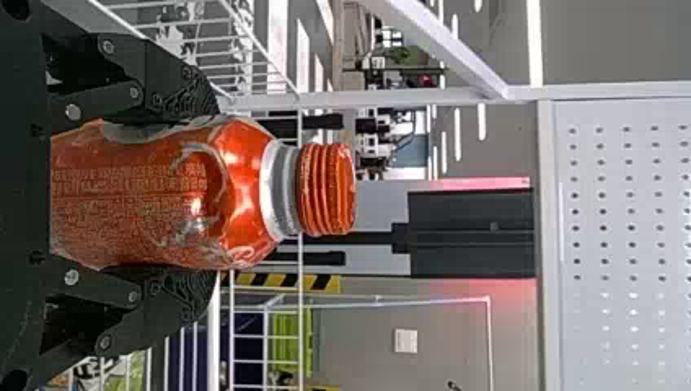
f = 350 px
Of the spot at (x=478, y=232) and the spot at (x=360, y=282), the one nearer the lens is the spot at (x=478, y=232).
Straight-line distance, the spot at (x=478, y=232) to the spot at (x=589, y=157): 0.93 m.
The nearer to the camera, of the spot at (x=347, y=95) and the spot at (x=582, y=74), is the spot at (x=347, y=95).
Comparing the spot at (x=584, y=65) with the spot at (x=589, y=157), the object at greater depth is the spot at (x=584, y=65).
